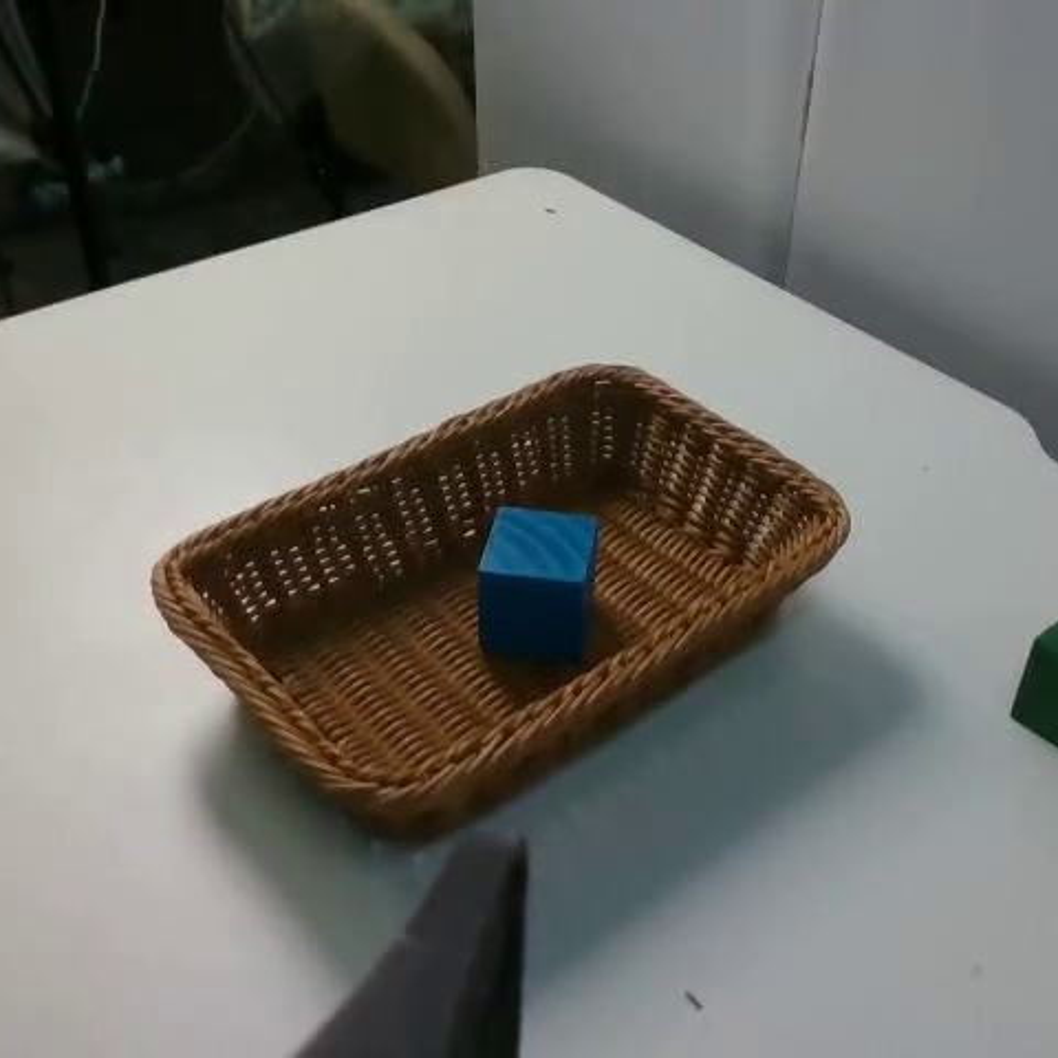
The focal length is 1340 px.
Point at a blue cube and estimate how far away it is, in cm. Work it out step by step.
Position in the image: (541, 552)
Edge pixels: (528, 657), (543, 510)
Size in pixels = √((543 - 528)² + (657 - 510)²) = 148 px
Actual size ≈ 7.1 cm
Distance from the camera = focal length × actual size / size in pixels = 1340 × 7.1 / 148 = 64.3 cm
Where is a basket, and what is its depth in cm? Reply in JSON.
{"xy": [325, 600], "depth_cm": 67.0}
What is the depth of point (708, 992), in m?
0.521
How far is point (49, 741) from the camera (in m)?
0.609
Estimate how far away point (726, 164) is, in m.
1.053
